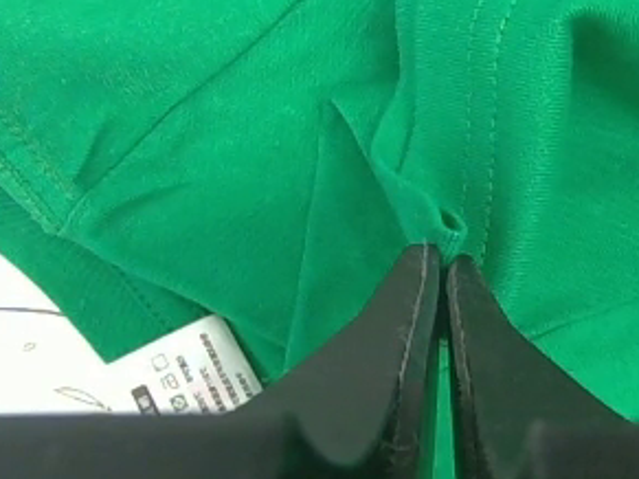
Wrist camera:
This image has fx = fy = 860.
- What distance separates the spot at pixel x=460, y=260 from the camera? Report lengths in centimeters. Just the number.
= 13.5
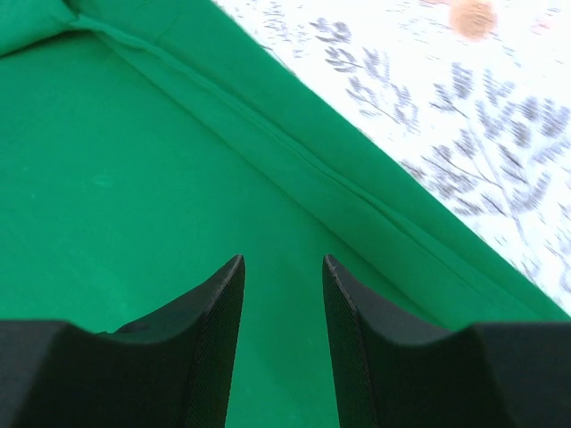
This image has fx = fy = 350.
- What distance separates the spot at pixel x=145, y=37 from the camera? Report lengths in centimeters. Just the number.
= 26.8
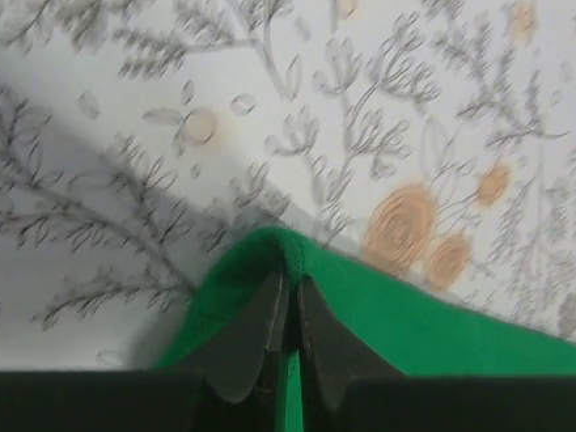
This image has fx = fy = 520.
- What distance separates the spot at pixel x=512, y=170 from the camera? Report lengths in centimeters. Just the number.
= 22.6
